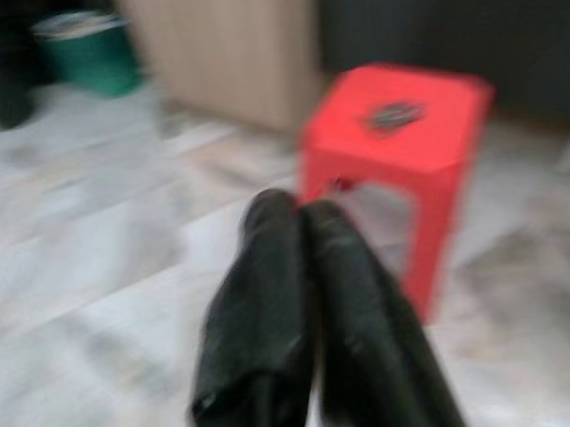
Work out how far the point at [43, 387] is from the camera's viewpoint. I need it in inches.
34.2 inches.

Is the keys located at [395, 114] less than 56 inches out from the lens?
Yes.

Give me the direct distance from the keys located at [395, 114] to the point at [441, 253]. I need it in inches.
10.4 inches.

